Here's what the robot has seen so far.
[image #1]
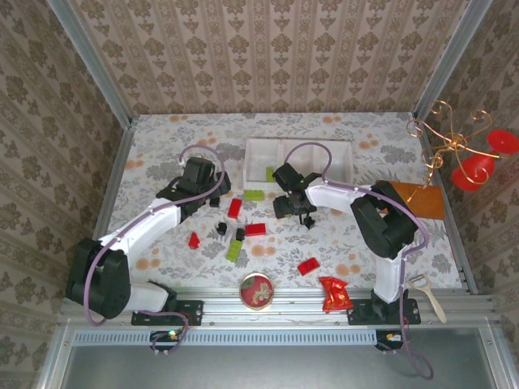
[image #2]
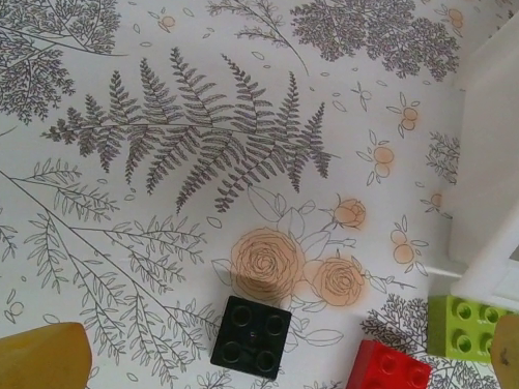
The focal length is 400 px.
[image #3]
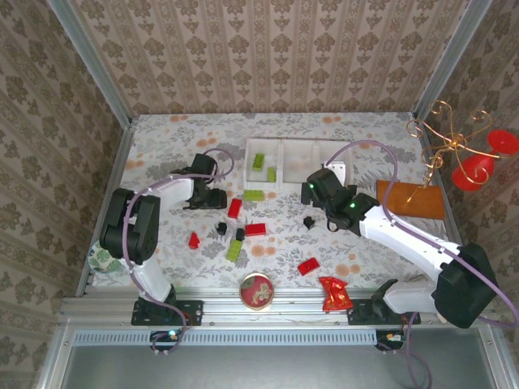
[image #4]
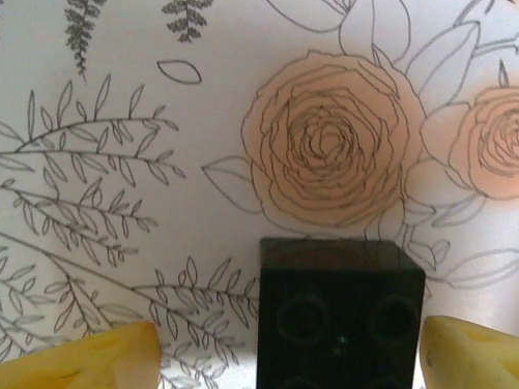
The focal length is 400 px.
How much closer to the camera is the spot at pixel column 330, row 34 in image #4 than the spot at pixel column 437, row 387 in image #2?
12.7 centimetres

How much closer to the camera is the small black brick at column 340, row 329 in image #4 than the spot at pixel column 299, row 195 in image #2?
15.7 centimetres

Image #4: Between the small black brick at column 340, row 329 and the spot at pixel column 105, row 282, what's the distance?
roughly 5.4 centimetres

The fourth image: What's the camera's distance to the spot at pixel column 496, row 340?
roughly 7.4 centimetres

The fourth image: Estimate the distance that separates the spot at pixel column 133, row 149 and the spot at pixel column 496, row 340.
roughly 8.3 centimetres

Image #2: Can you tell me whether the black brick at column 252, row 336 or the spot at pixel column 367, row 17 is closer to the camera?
the black brick at column 252, row 336

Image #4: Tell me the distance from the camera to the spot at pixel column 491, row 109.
roughly 8.7 centimetres

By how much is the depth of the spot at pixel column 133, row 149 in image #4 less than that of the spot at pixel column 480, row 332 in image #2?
11.5 centimetres

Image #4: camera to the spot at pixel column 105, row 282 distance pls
roughly 9.5 centimetres

